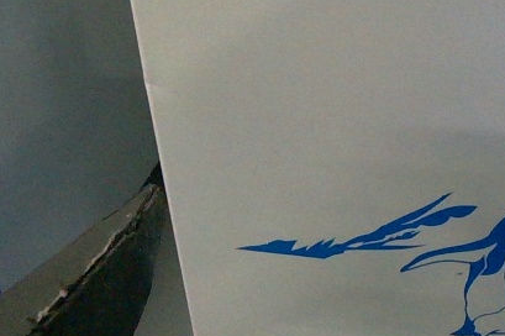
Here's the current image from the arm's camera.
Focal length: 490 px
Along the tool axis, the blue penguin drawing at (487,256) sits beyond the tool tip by 7.8 centimeters.
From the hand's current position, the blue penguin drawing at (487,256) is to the right.
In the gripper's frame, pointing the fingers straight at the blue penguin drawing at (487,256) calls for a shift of 6.8 centimeters to the right and 9.9 centimeters down.
